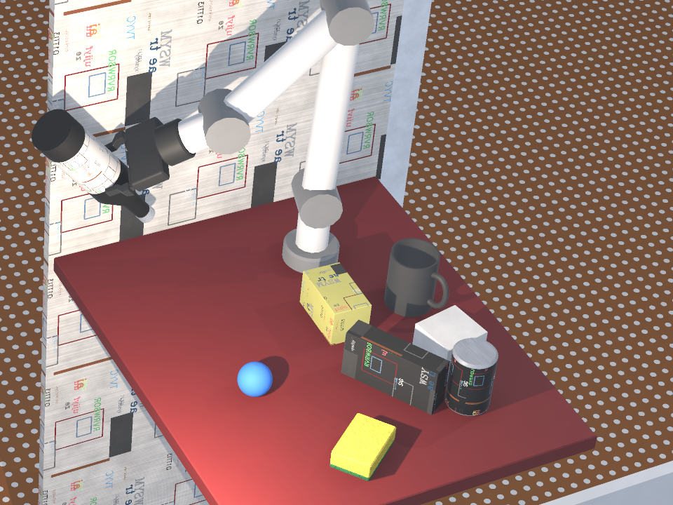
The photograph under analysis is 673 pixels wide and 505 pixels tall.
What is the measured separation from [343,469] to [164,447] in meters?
0.847

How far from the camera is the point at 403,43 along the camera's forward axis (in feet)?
17.539

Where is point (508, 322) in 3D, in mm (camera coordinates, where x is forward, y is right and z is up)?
(5414, 388, -159)

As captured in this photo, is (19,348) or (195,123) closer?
(195,123)

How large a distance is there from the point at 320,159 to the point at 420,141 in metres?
1.951

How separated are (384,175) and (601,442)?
0.862 meters

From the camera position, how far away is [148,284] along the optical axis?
4.061 metres

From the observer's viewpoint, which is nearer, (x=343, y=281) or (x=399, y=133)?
(x=343, y=281)

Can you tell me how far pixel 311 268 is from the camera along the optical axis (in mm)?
4108

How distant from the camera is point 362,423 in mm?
3794

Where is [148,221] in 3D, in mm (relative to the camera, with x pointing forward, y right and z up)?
(4059, -317, 53)

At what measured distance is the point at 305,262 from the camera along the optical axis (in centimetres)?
410.2

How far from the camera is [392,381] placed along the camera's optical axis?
3880 mm

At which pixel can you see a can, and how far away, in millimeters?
(471, 376), 3823 millimeters

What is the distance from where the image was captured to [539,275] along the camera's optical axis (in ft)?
18.235

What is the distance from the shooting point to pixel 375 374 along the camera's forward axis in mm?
3892

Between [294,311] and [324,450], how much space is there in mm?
336

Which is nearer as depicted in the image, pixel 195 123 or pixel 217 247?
pixel 195 123

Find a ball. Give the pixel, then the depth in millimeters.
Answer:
[254, 379], 3830 millimeters
